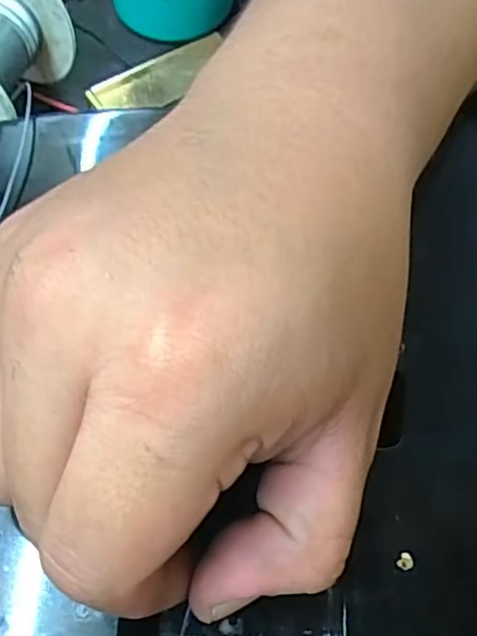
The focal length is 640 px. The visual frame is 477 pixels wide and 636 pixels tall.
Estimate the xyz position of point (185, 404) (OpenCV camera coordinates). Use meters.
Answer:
(-0.009, 0.015, 0.105)

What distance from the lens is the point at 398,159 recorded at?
0.556 ft

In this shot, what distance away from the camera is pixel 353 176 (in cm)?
15.2

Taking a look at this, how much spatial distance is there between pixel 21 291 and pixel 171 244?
29 millimetres

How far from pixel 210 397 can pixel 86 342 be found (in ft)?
0.081

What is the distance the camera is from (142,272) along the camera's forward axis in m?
0.115

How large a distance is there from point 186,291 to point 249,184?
0.032 meters

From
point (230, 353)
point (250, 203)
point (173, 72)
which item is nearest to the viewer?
point (230, 353)

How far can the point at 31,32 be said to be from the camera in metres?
0.296

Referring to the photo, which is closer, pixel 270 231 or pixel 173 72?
pixel 270 231

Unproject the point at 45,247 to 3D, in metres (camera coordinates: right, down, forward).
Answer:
(-0.036, -0.011, 0.123)

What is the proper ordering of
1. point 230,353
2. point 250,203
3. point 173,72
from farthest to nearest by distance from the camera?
1. point 173,72
2. point 250,203
3. point 230,353

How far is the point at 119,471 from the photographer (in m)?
0.107

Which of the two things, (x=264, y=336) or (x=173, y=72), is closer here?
(x=264, y=336)

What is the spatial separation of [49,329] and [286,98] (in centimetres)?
8.3

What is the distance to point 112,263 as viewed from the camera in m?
0.117

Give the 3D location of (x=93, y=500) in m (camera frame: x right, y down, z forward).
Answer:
(-0.026, 0.033, 0.109)

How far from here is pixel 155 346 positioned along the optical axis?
106 mm

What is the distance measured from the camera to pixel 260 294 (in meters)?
0.117

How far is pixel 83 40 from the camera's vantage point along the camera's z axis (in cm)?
32.9

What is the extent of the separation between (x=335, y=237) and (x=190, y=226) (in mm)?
30

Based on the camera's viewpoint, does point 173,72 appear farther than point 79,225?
Yes
